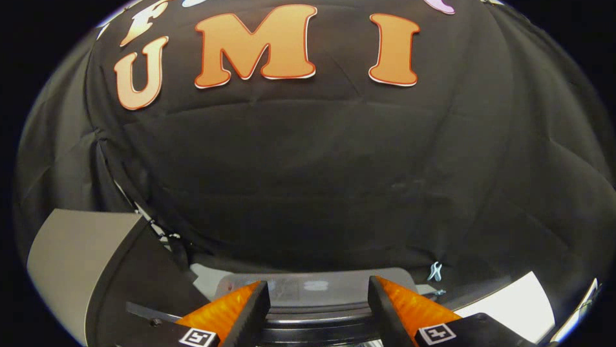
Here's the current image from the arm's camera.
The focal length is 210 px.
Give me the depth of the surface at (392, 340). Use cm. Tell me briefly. The range from the camera to the surface at (392, 340) is 6.3 cm.
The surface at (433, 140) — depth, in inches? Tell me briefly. The distance between the lens and the surface at (433, 140) is 25.4 in.
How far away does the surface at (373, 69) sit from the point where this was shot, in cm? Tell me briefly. The range from the camera to the surface at (373, 69) is 53.1 cm.
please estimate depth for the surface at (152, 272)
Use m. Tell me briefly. The depth of the surface at (152, 272) is 0.193 m.
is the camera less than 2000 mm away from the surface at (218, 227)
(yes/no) yes
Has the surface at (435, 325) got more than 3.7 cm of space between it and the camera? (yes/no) yes
